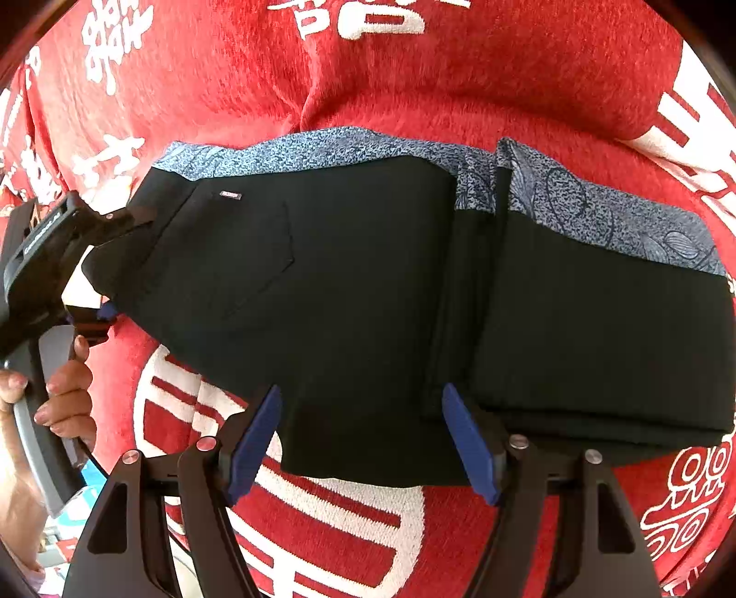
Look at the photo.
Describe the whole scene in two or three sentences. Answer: A black garment with a speckled grey-blue band along its top edge lies on plush red fabric with white designs, its right part folded over. Dark gripper jaws with blue tips reach in from the bottom of the view. At the left, a person's hand holds another dark gripping tool by the edge of the garment.
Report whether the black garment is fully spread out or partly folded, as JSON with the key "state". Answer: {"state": "partly folded"}
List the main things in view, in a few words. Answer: Black garment, red and white patterned fabric, hand-held gripper, a hand
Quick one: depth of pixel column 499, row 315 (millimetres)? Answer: 117
